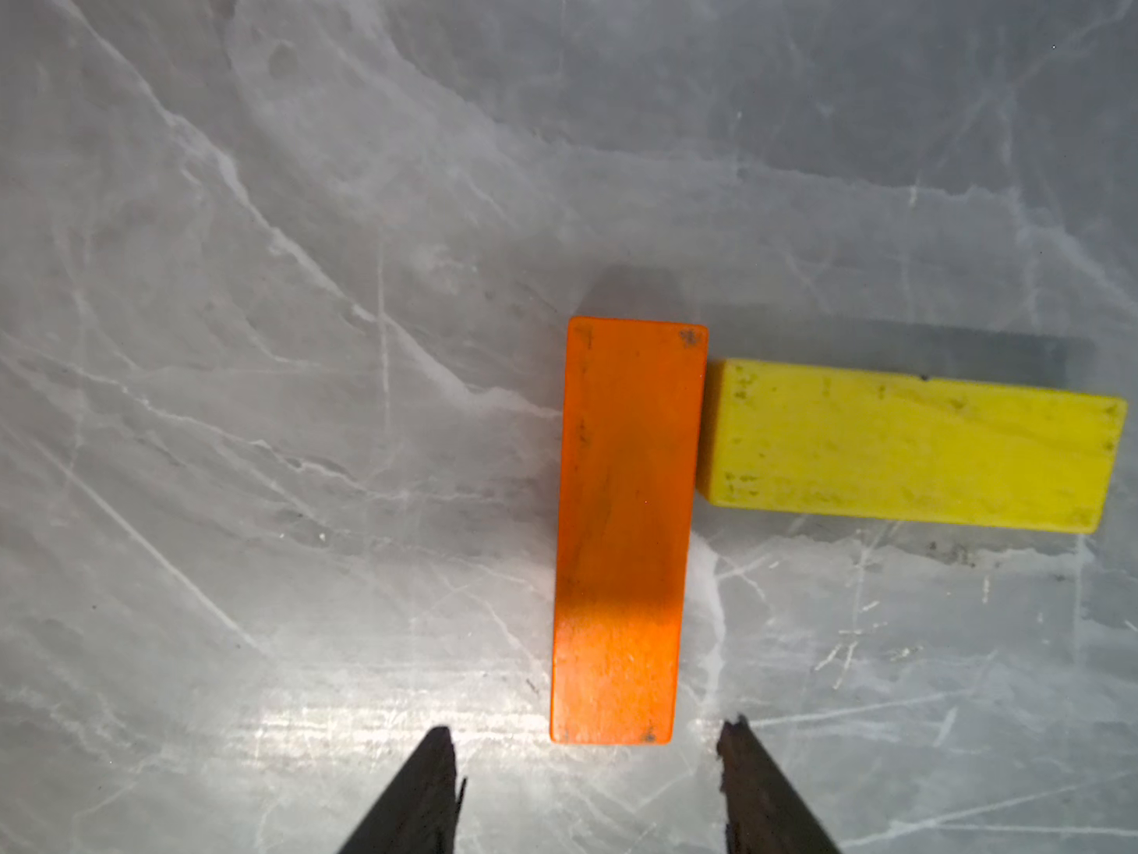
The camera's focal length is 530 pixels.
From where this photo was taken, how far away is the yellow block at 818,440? 11.2 centimeters
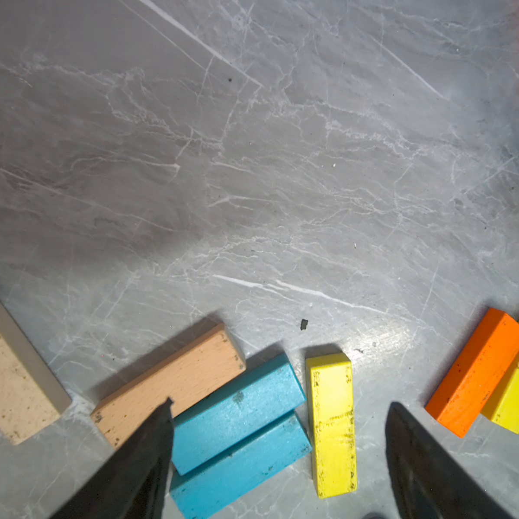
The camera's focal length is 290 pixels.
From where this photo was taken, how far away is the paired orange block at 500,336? 21.2 centimeters
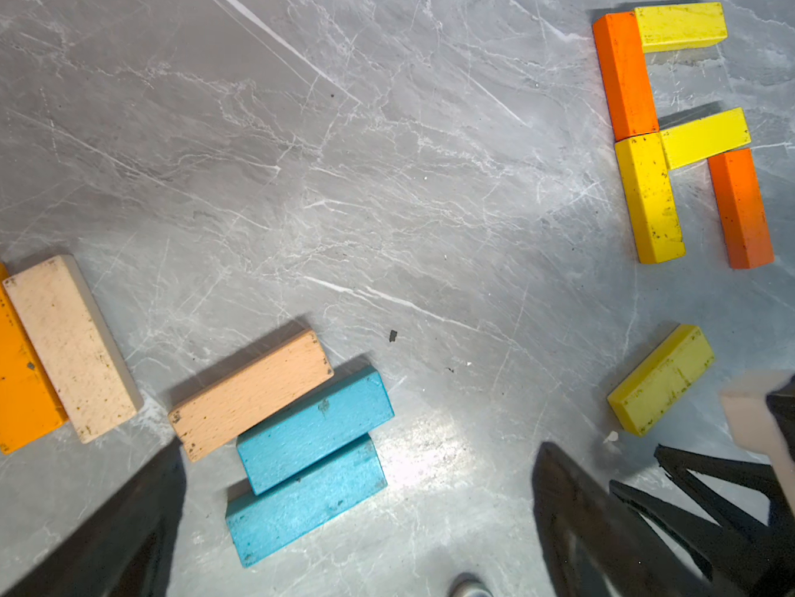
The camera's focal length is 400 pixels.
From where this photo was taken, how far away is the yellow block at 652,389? 28.8 centimeters
